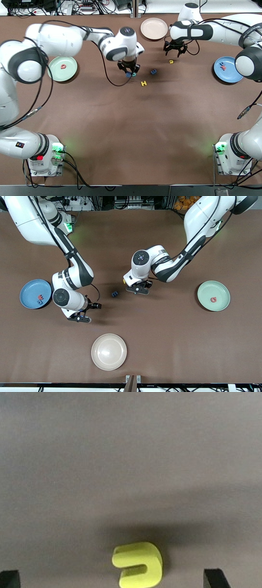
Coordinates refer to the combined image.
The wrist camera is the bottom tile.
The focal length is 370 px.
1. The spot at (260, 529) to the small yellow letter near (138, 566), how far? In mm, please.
66mm.
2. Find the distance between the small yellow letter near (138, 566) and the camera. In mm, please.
205mm.
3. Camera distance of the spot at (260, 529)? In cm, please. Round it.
19cm.
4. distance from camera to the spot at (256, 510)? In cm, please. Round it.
19cm.
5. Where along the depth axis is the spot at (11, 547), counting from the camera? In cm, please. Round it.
21cm.
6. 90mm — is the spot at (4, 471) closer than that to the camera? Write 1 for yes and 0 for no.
0
